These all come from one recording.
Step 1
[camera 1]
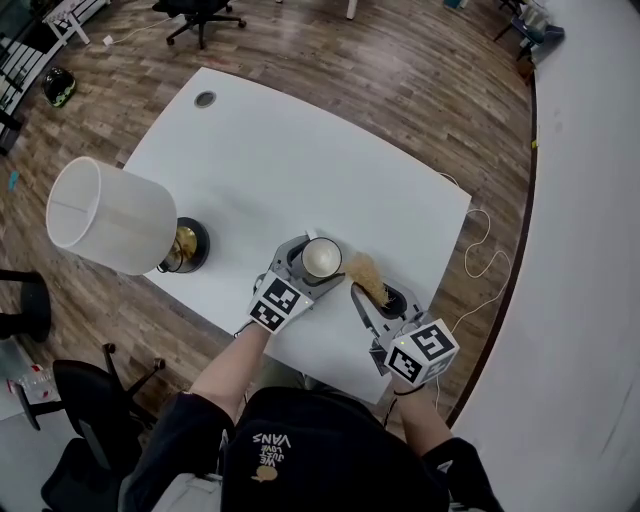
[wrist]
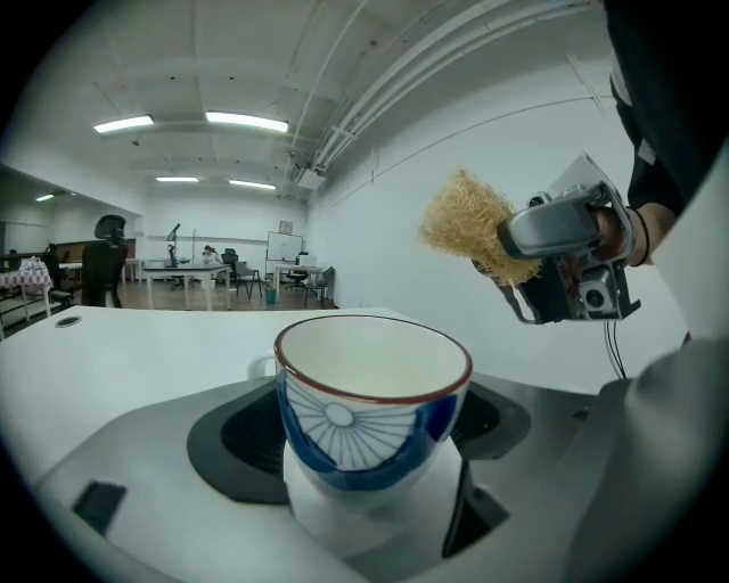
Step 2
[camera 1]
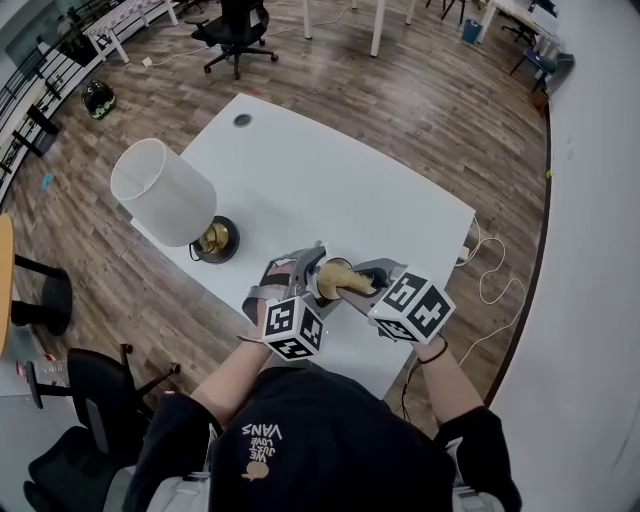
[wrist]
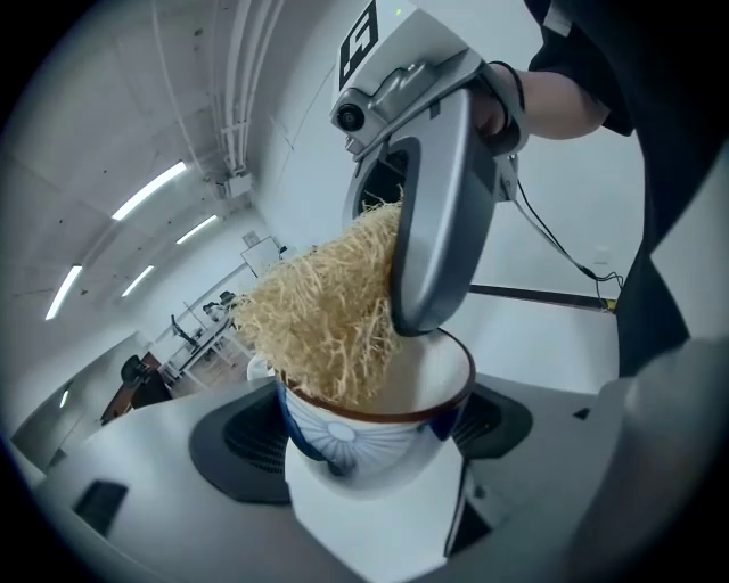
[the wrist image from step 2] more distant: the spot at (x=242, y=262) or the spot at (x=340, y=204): the spot at (x=242, y=262)
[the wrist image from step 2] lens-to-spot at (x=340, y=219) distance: 7.1 ft
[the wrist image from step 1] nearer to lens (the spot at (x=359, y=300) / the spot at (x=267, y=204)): the spot at (x=359, y=300)
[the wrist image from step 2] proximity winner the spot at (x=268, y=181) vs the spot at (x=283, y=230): the spot at (x=268, y=181)
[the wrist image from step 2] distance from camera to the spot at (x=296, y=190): 8.0 ft
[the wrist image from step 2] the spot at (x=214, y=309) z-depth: 14.1 ft
